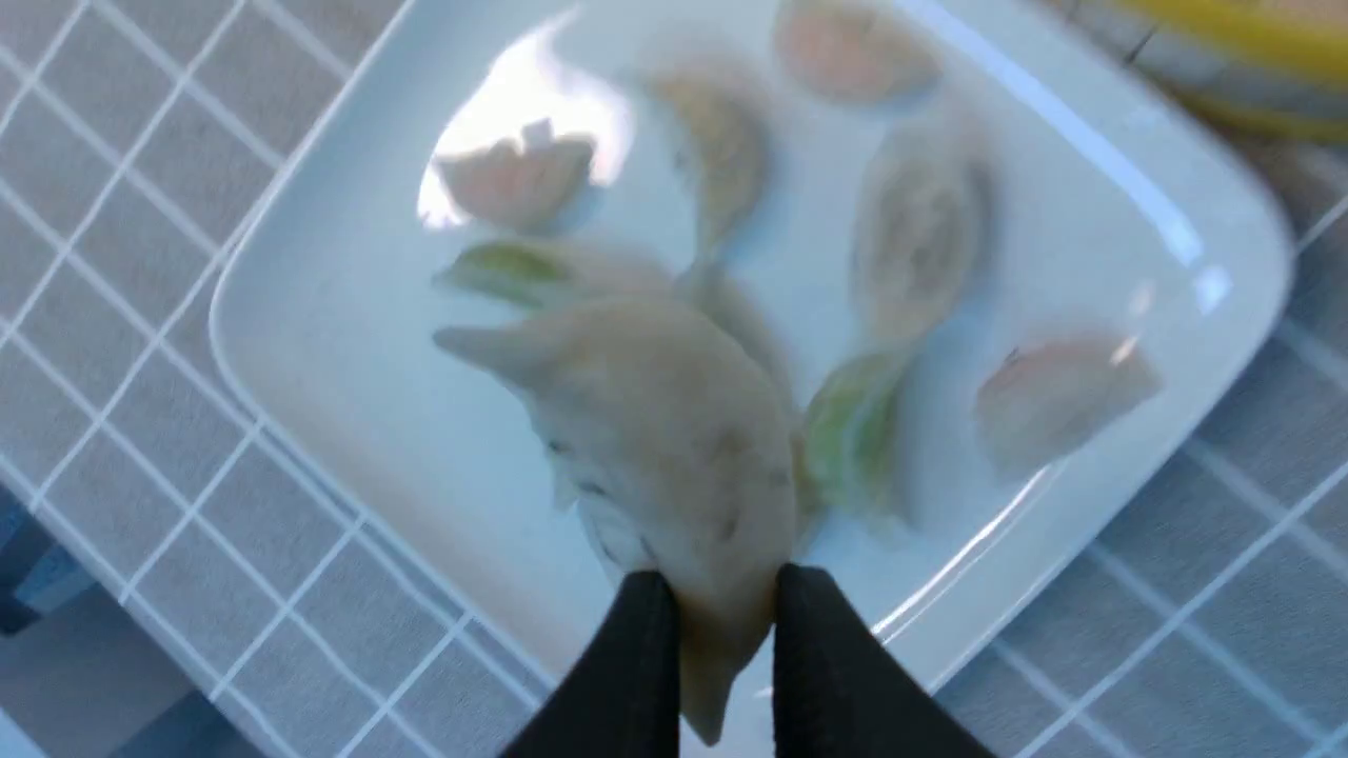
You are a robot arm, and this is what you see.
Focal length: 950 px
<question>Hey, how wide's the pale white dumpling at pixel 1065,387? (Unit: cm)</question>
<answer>2.6cm.</answer>
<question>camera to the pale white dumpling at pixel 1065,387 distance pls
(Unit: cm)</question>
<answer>23.3cm.</answer>
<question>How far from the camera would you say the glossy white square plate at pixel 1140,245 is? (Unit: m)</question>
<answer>0.234m.</answer>
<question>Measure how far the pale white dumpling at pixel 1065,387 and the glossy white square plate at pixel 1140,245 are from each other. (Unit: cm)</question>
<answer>3.9cm.</answer>
